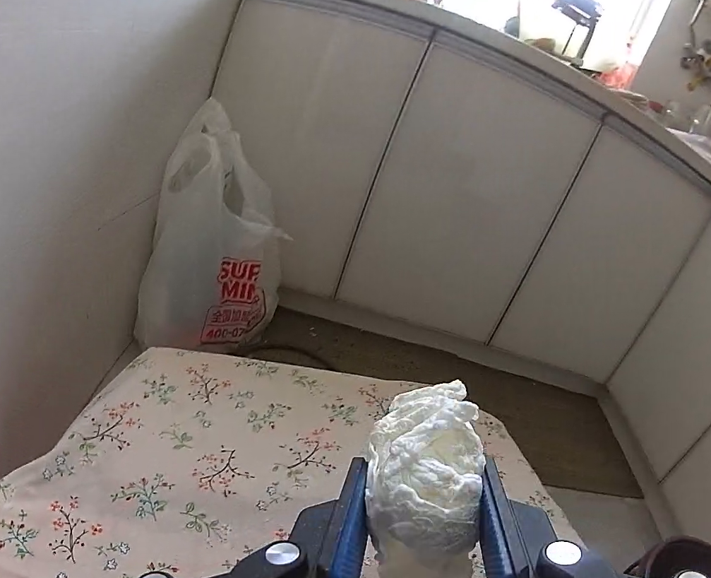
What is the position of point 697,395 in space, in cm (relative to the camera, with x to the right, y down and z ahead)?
(75.8, 20.9, 72.9)

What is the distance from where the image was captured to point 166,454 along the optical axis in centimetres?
35.0

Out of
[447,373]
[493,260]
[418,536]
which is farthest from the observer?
[447,373]

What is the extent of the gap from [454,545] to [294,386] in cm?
40.0

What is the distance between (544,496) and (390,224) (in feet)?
2.143

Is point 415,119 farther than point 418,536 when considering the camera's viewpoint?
Yes

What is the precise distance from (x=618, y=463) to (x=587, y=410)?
202 mm

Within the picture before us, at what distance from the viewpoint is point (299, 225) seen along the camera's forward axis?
3.113 ft

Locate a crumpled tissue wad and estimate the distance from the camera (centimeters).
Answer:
[425,492], 9.9 centimeters

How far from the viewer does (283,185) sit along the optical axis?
91.0cm

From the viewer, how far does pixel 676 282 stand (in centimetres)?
91.5

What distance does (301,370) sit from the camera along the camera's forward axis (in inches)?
19.98

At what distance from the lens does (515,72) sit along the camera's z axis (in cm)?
77.0

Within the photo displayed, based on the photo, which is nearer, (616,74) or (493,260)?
(493,260)

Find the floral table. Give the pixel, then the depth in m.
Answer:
[150, 499], 0.305 m

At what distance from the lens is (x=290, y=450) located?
398 mm

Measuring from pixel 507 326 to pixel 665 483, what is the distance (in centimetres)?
55.4

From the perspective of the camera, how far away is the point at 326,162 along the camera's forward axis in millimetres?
884

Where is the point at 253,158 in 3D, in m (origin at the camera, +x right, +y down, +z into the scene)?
(-0.221, -0.280, 0.884)
